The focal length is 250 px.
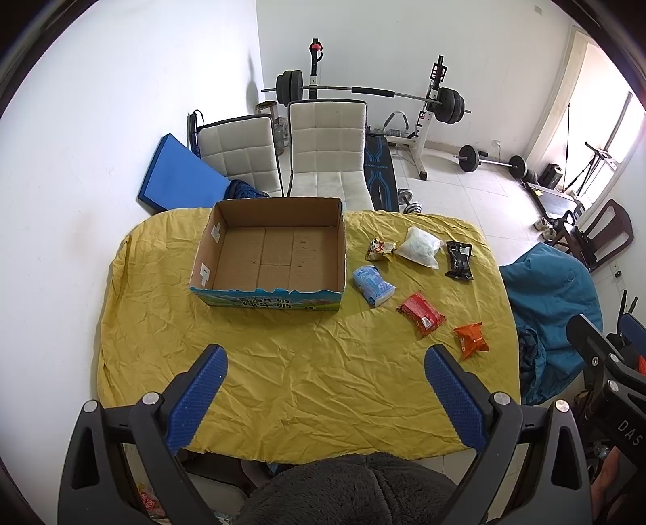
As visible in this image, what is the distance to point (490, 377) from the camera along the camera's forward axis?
1.510 ft

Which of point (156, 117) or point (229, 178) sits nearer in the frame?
point (156, 117)

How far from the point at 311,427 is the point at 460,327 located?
1.328 feet

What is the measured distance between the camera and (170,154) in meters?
0.702

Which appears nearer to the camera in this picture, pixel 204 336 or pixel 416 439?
pixel 416 439

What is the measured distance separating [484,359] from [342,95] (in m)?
2.111

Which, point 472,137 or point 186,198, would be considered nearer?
point 186,198

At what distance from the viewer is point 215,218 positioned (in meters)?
0.575

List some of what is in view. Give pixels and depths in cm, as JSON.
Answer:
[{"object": "empty cardboard box", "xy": [278, 258], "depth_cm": 61.5}, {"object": "blue mat", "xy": [178, 182], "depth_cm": 76.3}, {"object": "white bag", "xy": [419, 251], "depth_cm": 59.4}, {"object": "yellow-clothed table", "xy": [283, 384], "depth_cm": 47.5}, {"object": "black pack", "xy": [459, 259], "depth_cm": 60.3}]

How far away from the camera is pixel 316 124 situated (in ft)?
3.441

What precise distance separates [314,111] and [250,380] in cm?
112.9

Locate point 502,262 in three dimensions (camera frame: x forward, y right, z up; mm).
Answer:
(1486, 1322, 82)

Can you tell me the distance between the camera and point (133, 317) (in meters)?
0.514

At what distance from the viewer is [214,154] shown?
96.7cm

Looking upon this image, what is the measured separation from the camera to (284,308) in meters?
0.546

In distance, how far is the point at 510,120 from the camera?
5.374 feet

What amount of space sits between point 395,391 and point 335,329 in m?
0.190

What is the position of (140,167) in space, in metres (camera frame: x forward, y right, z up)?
(0.613, -0.628, 0.363)
